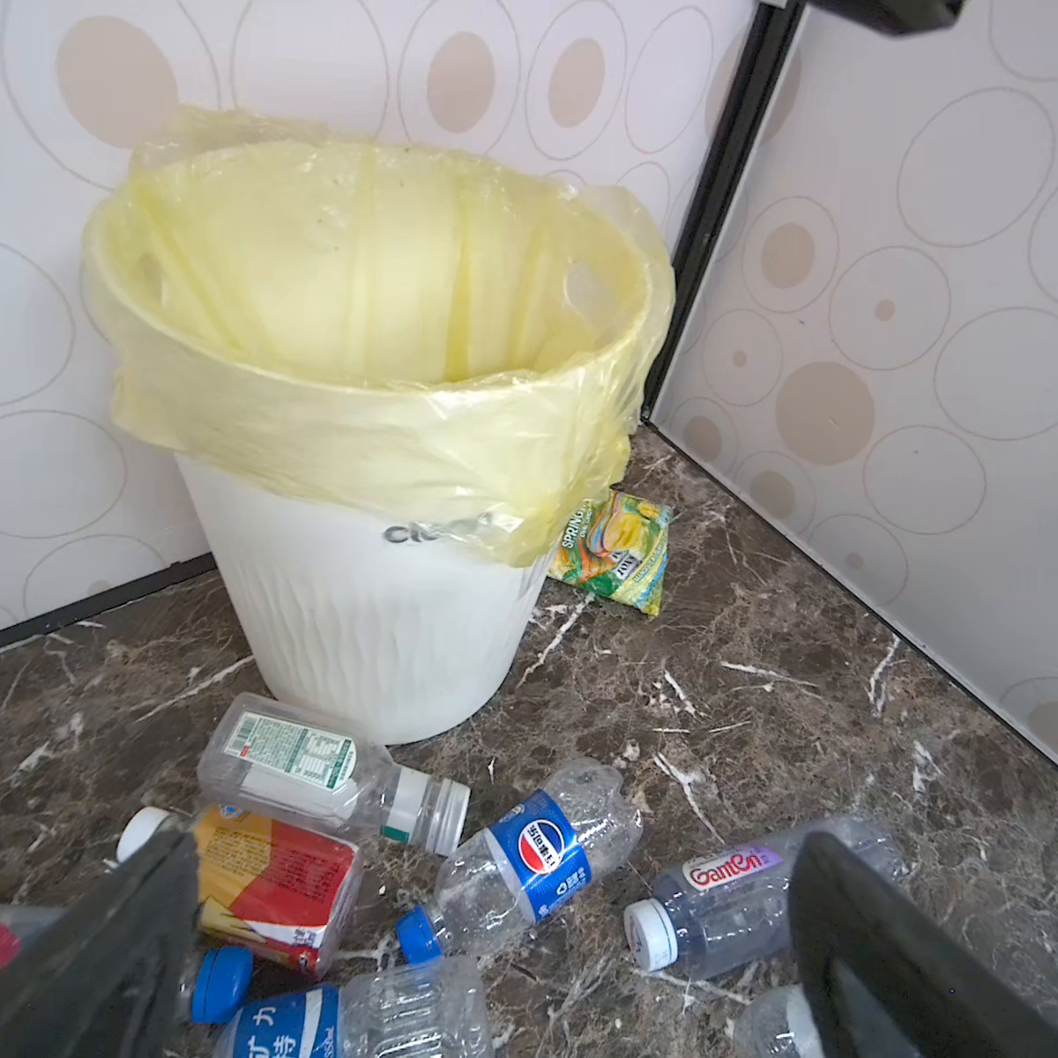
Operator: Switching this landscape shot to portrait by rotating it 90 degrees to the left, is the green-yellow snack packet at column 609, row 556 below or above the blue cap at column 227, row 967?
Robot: above
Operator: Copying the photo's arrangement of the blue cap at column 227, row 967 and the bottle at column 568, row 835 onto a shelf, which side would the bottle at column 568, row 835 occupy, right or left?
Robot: right
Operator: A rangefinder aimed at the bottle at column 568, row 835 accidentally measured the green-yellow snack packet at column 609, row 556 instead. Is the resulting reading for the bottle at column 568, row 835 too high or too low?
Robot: too high
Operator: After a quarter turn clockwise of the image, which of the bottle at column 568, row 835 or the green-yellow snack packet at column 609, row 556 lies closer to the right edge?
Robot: the green-yellow snack packet
